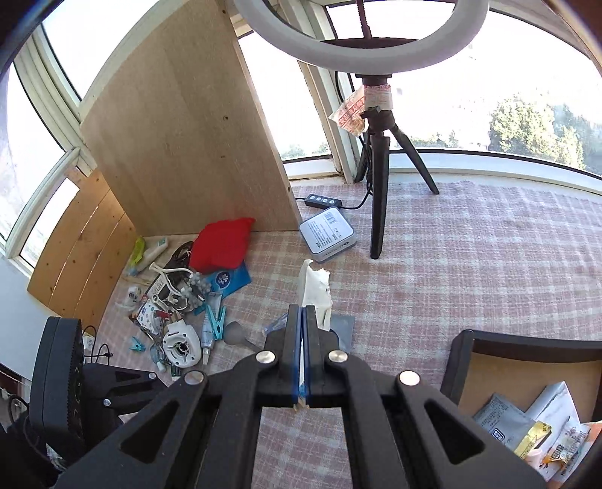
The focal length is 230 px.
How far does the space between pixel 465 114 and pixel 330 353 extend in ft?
1.406

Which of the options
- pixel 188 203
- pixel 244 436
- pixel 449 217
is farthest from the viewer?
pixel 188 203

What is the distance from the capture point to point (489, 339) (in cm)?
15.7

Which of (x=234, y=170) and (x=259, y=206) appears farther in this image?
(x=259, y=206)

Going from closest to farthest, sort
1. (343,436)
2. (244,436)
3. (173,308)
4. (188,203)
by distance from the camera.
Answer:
(244,436)
(343,436)
(173,308)
(188,203)

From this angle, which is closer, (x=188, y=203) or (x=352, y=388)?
(x=352, y=388)

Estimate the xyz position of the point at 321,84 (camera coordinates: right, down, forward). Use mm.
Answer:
(27, -227, 258)

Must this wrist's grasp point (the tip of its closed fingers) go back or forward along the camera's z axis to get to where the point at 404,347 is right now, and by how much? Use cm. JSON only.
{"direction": "forward", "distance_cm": 9.9}

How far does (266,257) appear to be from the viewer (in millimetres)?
376

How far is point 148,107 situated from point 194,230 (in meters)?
0.287

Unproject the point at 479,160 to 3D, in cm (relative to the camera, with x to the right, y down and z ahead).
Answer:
(32.7, -16.5, 30.9)

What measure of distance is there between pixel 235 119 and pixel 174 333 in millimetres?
309

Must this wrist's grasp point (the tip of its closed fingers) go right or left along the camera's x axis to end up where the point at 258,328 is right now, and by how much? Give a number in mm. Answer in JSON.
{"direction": "left", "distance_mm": 61}

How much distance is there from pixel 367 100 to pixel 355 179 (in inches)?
7.95

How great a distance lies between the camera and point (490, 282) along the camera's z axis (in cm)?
22.3

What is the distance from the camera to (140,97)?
0.263 metres

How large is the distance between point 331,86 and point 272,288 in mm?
307

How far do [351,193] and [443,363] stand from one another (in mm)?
303

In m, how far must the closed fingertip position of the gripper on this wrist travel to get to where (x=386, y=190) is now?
0.197

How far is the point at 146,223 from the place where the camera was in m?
0.535

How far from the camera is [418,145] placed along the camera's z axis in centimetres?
36.2

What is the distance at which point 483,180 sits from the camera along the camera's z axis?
0.999 feet

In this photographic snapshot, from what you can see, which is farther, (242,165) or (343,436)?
(242,165)

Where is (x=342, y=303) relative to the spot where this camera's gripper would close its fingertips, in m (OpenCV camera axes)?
(0.051, 0.030, 0.157)

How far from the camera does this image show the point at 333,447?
186 mm

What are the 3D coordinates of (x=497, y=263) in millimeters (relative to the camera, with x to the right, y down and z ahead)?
(264, 17, 230)

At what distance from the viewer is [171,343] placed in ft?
0.896
